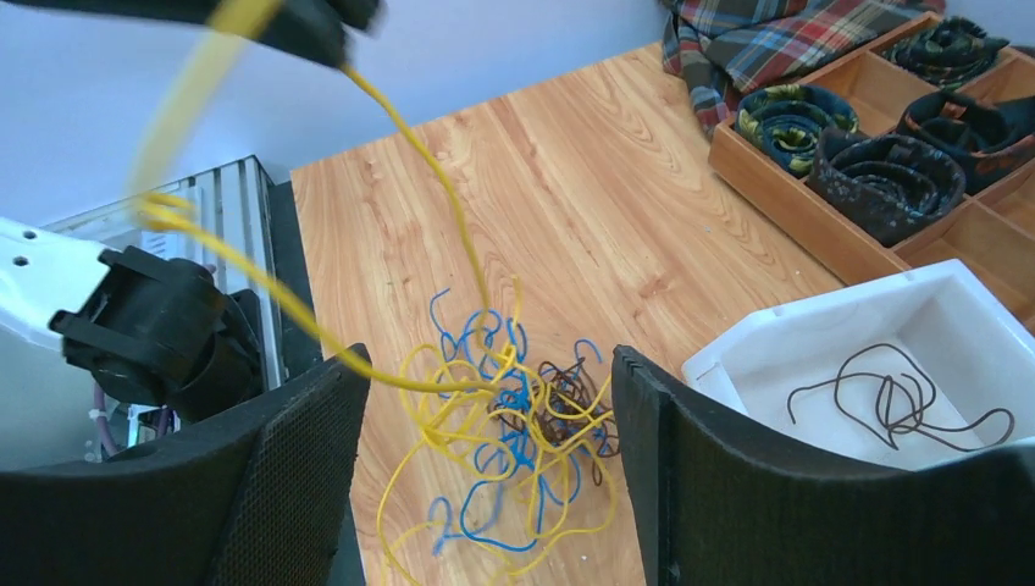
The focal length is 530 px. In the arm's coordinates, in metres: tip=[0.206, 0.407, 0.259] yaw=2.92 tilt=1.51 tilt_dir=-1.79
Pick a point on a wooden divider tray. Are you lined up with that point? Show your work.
Wooden divider tray: at (983, 235)
Going straight down, the gripper lands at: (544, 542)
Offset right in the image ≈ 0.339 m
Offset up in the image ≈ 0.194 m
Image right, in the arm's axes = (cos(yaw), sin(yaw)) = (cos(2.92), sin(2.92)) = (-0.976, 0.220)
Image up, in the arm's axes = (-sin(yaw), cos(yaw)) = (-0.220, -0.976)
Move = offset right * image right + offset up * image up = 0.339 * (-0.976, 0.220) + 0.194 * (-0.220, -0.976) = (-0.374, -0.115) m
New position = tip + move = (0.206, 0.407) + (-0.374, -0.115) = (-0.168, 0.292) m
Length of the move = sqrt((-0.374)^2 + (-0.115)^2) = 0.391 m
Lined up (within 0.02 m)? 0.391 >= 0.02, so no
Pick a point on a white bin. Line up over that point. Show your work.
White bin: at (925, 310)
Going straight down, the gripper lands at: (544, 542)
Offset right in the image ≈ 0.268 m
Offset up in the image ≈ 0.129 m
Image right, in the arm's axes = (cos(yaw), sin(yaw)) = (cos(2.92), sin(2.92)) = (-0.976, 0.220)
Image up, in the arm's axes = (-sin(yaw), cos(yaw)) = (-0.220, -0.976)
Move = offset right * image right + offset up * image up = 0.268 * (-0.976, 0.220) + 0.129 * (-0.220, -0.976) = (-0.290, -0.067) m
New position = tip + move = (0.206, 0.407) + (-0.290, -0.067) = (-0.084, 0.340) m
Length of the move = sqrt((-0.290)^2 + (-0.067)^2) = 0.298 m
Already lined up (within 0.02 m)? 0.298 >= 0.02, so no
